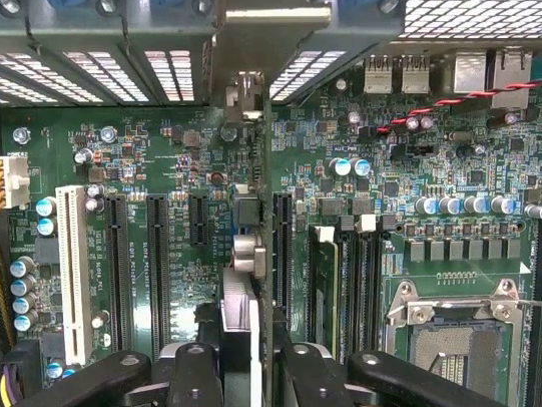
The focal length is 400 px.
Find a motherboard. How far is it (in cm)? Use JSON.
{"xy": [405, 236], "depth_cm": 20.6}
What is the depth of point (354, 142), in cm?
19.9
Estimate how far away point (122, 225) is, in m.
0.196
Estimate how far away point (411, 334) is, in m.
0.208
